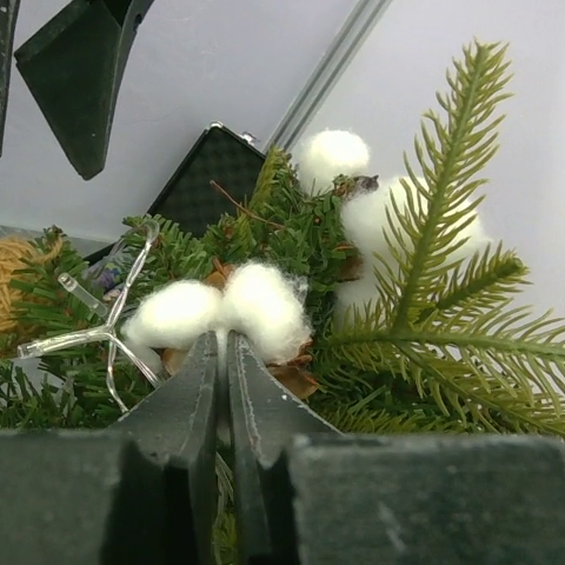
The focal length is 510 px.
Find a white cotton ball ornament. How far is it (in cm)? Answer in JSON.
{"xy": [263, 305], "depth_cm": 14.2}
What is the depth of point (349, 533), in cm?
3.0
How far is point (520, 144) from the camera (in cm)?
60.5
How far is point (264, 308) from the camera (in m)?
0.141
